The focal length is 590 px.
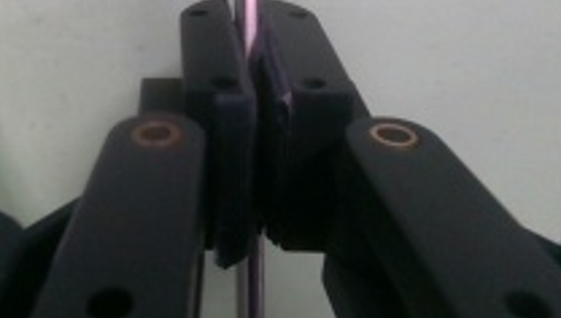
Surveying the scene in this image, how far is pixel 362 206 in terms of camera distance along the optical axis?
7.6 centimetres

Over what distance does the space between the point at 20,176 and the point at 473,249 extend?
0.258ft

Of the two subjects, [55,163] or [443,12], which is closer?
[55,163]

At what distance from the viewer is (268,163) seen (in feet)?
0.292

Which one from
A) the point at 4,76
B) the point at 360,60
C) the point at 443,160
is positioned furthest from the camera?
the point at 360,60

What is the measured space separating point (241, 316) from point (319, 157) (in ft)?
0.109

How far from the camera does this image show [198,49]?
0.297ft

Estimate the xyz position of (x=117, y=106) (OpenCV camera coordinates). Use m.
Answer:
(-0.032, -0.010, 0.110)

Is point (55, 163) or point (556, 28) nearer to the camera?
point (55, 163)

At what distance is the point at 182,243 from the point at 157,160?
16mm

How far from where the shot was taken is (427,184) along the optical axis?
0.241 feet

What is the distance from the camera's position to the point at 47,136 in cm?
10.6

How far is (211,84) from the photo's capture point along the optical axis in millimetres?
84

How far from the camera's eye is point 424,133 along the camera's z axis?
84 millimetres

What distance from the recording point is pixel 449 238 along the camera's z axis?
0.214ft

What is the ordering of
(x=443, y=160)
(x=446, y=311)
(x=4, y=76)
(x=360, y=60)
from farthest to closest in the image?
(x=360, y=60), (x=4, y=76), (x=443, y=160), (x=446, y=311)

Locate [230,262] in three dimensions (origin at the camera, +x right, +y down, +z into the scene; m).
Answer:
(-0.008, 0.016, 0.093)

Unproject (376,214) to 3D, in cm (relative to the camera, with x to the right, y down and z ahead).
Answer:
(1.1, 0.6, 7.2)

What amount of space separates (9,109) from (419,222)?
7.6 centimetres

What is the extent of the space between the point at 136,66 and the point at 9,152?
0.029 m

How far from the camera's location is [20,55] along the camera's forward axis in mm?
104

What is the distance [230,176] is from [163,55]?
0.038 metres

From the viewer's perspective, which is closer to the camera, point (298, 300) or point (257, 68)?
point (257, 68)
